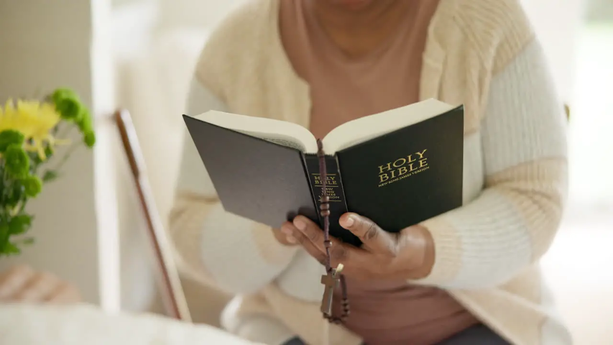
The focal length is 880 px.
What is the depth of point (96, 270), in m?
1.26
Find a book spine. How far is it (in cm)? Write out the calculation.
Location: (332, 194)
Edges: (315, 155), (346, 242)
Size in pixels = sqrt((346 - 315)**2 + (242 - 155)**2) = 92 px
Real size ~ 8.6 cm
Distance from the camera = focal length * real size / size in pixels = 880 * 8.6 / 92 = 82.3 cm
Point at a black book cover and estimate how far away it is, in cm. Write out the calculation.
Location: (352, 175)
Edges: (210, 175), (460, 175)
Size in pixels = 460 - 210 = 250 px
Real size ~ 23.7 cm
Distance from the camera = focal length * real size / size in pixels = 880 * 23.7 / 250 = 83.4 cm
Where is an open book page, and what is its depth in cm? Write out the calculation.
Location: (381, 124)
Edges: (323, 143), (452, 106)
Size in pixels = sqrt((452 - 323)**2 + (143 - 106)**2) = 134 px
Real size ~ 12.0 cm
Distance from the camera = focal length * real size / size in pixels = 880 * 12.0 / 134 = 78.8 cm
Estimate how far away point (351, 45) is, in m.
1.04
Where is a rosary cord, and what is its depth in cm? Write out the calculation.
Location: (328, 243)
Edges: (319, 140), (341, 322)
Size in pixels = sqrt((341 - 319)**2 + (322 - 140)**2) = 183 px
Real size ~ 17.4 cm
Distance from the camera = focal length * real size / size in pixels = 880 * 17.4 / 183 = 83.7 cm
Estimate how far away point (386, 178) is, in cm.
81.3
